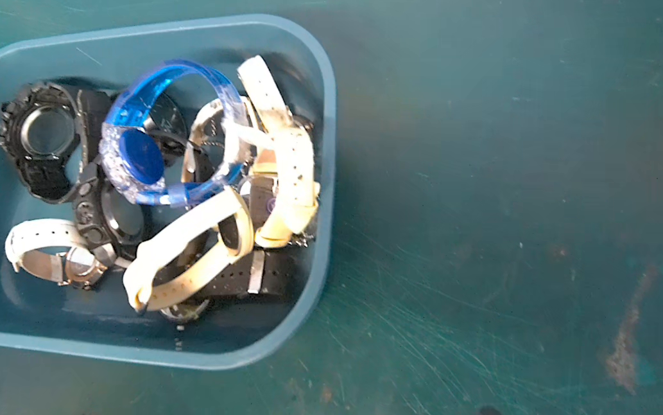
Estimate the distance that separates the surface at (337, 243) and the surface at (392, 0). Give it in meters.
0.161 m.
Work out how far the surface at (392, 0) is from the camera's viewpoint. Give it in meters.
0.299 m.
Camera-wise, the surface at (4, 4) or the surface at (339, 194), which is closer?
The surface at (339, 194).
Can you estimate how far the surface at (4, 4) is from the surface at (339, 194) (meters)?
0.356 m.
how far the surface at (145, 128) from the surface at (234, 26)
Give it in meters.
0.076 m.
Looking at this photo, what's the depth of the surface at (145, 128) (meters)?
0.241 m.
